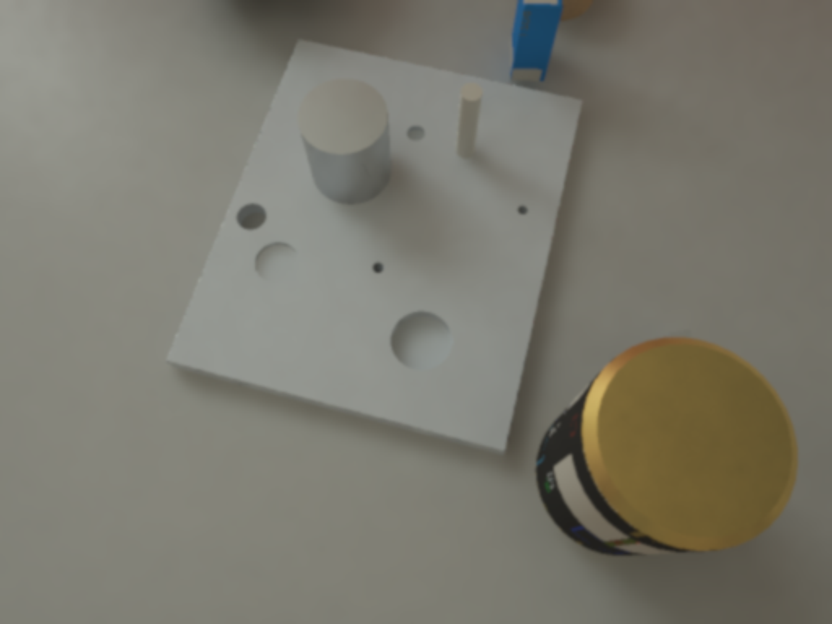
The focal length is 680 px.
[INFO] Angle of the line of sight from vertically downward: 20°
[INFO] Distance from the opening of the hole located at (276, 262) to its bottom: 0.3 cm
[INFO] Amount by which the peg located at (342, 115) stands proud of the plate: 4.9 cm
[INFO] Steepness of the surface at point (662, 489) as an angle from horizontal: 0°
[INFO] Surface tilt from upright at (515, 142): 90°
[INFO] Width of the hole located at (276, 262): 2.4 cm
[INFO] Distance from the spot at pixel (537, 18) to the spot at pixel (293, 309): 20.5 cm
